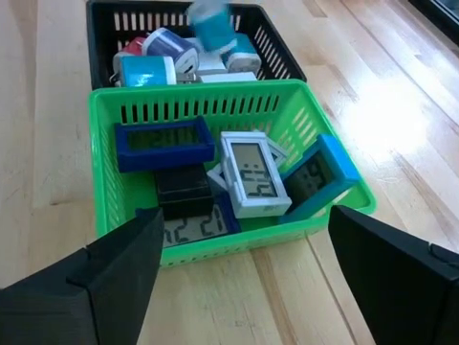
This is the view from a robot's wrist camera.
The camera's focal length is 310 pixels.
<question>Hey, is the green basket at (208, 193) within 5cm of your fingertips right now? Yes or no?</question>
<answer>No.</answer>
